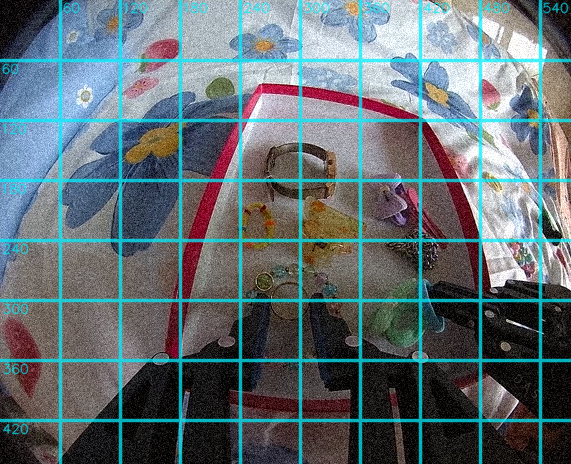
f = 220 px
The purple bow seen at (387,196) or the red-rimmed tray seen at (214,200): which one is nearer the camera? The red-rimmed tray.
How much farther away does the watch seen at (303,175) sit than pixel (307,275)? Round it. 4 cm.
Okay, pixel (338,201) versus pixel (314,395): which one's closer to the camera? Pixel (314,395).
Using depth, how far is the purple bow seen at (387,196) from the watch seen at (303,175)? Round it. 7 cm.
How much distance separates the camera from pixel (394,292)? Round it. 12 cm.
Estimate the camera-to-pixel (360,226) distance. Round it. 13 cm.
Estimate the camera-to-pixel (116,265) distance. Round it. 14 cm.
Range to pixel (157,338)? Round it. 11 cm.
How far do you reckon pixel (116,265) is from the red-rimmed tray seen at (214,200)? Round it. 10 cm.
